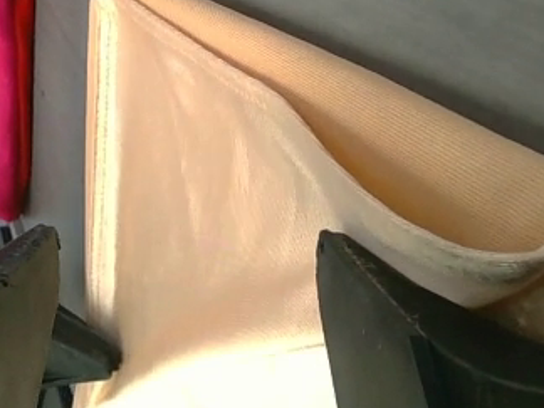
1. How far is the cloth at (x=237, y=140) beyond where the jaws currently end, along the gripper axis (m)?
Estimated 0.046 m.
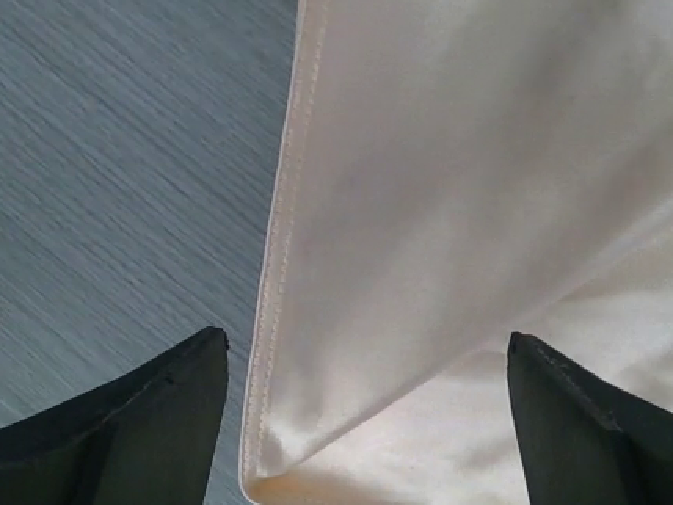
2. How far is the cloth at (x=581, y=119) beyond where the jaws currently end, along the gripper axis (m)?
Estimated 0.065 m.
